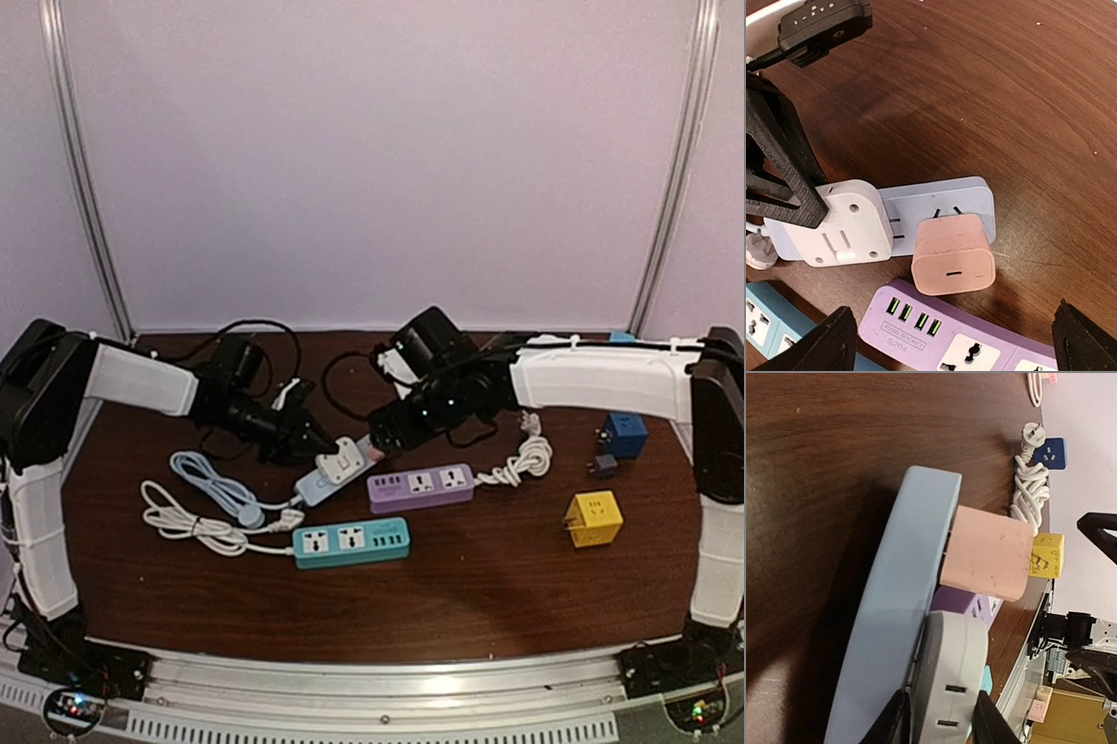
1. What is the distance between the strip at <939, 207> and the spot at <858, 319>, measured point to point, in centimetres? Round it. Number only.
12
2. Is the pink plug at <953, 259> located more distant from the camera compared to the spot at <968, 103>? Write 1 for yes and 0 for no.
0
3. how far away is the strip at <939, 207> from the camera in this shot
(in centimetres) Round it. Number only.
16
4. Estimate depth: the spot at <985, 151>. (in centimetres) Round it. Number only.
21
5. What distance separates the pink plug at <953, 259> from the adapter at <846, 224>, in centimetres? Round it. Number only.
7
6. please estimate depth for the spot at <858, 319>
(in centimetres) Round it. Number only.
19
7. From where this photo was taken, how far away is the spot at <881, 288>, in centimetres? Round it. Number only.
17
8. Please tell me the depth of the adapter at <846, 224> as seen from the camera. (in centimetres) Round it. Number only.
15
